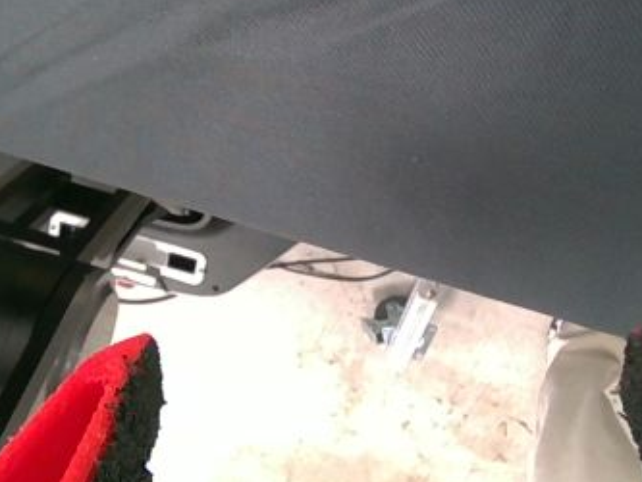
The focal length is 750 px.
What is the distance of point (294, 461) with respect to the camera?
6.686ft

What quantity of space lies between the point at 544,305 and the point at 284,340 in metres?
1.527

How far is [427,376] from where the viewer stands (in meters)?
1.727

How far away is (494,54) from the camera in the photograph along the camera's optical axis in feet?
0.555

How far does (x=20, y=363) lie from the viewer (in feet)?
1.490

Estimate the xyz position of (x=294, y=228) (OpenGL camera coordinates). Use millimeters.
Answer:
(-8, 4, -211)

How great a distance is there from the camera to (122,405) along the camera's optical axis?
83 millimetres

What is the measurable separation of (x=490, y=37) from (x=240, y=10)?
58mm

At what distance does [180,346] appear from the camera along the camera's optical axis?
180.4 cm

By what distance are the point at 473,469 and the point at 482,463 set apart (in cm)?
3.4

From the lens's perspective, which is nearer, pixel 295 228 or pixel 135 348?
pixel 135 348

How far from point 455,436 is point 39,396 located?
1.533 meters

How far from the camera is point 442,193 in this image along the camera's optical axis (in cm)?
19.6

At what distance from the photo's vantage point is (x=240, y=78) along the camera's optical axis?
0.182 meters

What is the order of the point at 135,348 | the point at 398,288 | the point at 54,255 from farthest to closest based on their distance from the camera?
the point at 398,288, the point at 54,255, the point at 135,348

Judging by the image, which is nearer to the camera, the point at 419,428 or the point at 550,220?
the point at 550,220

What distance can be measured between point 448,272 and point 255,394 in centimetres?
170.9

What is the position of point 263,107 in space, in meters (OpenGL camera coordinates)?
(-0.015, 0.034, -0.187)

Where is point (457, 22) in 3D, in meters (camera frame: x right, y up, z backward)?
(0.031, 0.050, -0.165)

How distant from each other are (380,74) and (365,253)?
5.8 cm

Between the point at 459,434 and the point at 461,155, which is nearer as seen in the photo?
the point at 461,155

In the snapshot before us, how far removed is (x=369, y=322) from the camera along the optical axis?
1538 mm

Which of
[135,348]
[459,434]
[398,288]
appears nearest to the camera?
[135,348]
